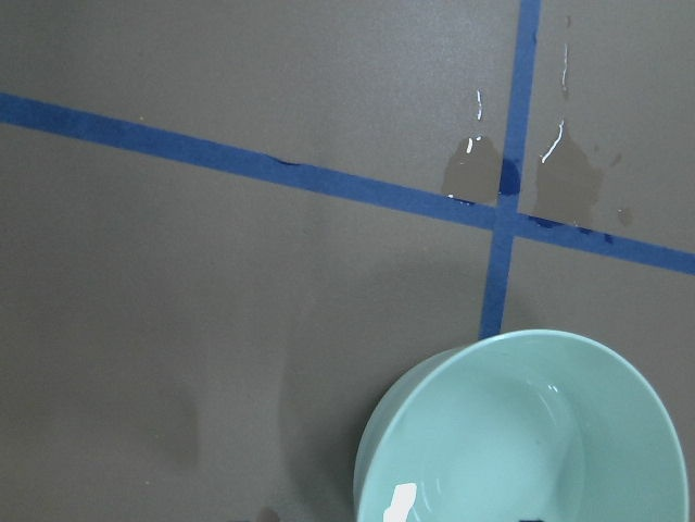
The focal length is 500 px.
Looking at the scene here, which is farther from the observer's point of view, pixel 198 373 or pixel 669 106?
pixel 669 106

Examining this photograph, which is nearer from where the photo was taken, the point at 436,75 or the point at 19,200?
the point at 19,200

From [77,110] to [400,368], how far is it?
150 millimetres

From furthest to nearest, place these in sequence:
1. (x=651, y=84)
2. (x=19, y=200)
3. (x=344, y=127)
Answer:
(x=651, y=84)
(x=344, y=127)
(x=19, y=200)

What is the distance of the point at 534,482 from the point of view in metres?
0.205

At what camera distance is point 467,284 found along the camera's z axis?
20.6 centimetres

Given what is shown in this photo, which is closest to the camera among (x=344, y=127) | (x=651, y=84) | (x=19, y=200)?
(x=19, y=200)

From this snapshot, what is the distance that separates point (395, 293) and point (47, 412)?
0.423 ft

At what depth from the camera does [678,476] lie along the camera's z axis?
17.6 cm

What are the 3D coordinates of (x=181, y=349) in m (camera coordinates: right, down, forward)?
(-0.059, 0.031, 0.179)

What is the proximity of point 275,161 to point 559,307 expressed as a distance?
5.27 inches

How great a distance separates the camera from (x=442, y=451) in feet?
0.644

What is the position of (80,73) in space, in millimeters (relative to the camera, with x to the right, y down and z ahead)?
(-93, -66, 174)

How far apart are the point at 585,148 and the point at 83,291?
211 millimetres

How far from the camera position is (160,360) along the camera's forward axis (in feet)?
0.580

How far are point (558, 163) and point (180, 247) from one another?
0.527ft

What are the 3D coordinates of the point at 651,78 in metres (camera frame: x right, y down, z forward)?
(0.141, -0.085, 0.233)

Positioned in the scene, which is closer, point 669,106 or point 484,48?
point 484,48

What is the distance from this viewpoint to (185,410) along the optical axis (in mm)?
178

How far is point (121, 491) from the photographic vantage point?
0.565 ft

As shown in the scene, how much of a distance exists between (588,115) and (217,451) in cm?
20.7

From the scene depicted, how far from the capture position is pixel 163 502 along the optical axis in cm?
17.5

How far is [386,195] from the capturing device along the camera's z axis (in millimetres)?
199
